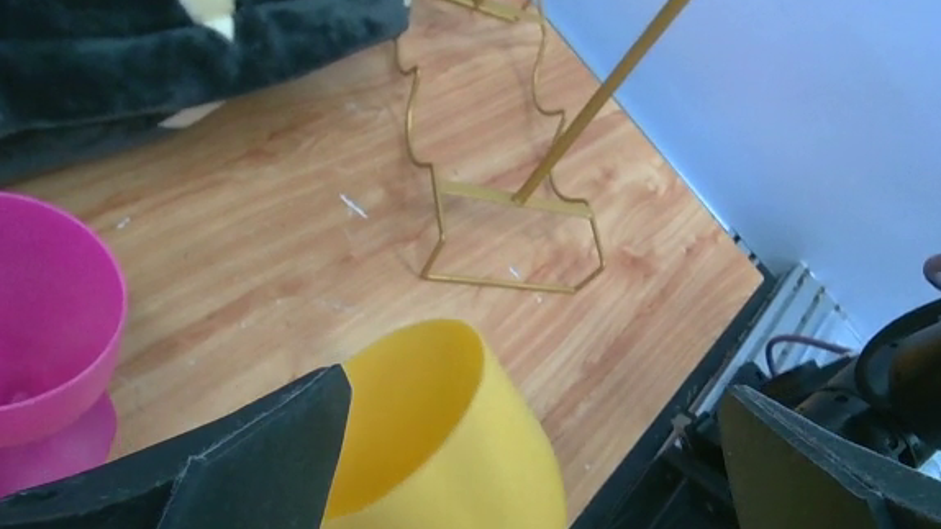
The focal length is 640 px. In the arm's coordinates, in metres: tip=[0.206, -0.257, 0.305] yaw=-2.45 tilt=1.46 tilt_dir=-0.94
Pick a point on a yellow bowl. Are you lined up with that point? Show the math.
Yellow bowl: pixel (451, 487)
Going straight down, the gripper lands at: (456, 449)
Offset right in the picture ≈ 0.002 m
Offset up in the picture ≈ -0.008 m
Picture right, in the arm's axes = (cos(yaw), sin(yaw)) = (cos(-2.45), sin(-2.45)) = (-0.770, -0.638)
Picture up, in the arm's axes = (-sin(yaw), cos(yaw)) = (0.638, -0.770)
Move = offset right × picture right + offset up × picture up = 0.002 × (-0.770, -0.638) + (-0.008) × (0.638, -0.770) = (-0.007, 0.005) m
Target = tip + move = (0.206, -0.257) + (-0.007, 0.005) = (0.199, -0.252) m
Distance to move = √((-0.007)² + 0.005²) = 0.009 m
Lined up (within 0.02 m)? 0.009 < 0.02, so yes
